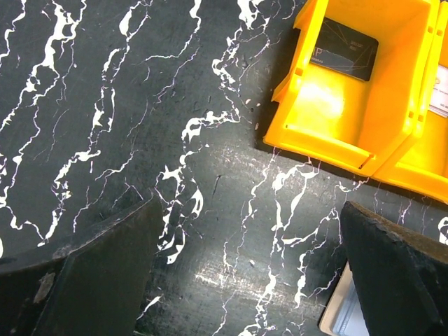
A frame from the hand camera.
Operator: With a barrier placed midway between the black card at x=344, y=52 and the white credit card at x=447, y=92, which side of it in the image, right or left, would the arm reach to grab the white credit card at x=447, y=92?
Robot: Right
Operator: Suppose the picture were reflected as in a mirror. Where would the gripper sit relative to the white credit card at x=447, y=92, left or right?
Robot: Right
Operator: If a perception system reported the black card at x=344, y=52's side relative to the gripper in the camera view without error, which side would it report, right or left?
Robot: Right
